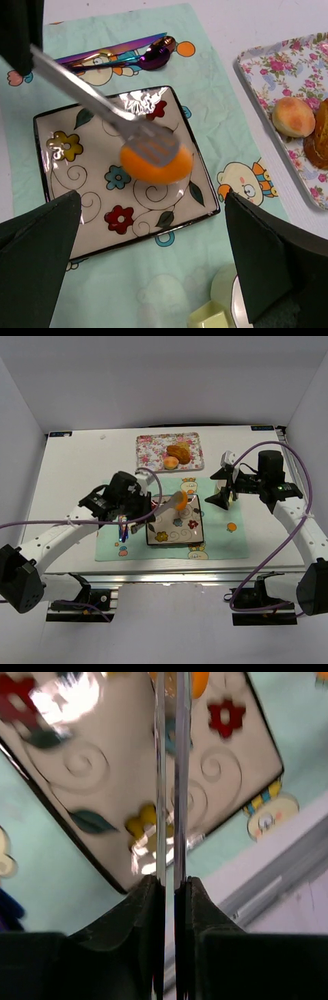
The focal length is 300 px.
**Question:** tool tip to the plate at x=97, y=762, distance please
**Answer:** 148 mm

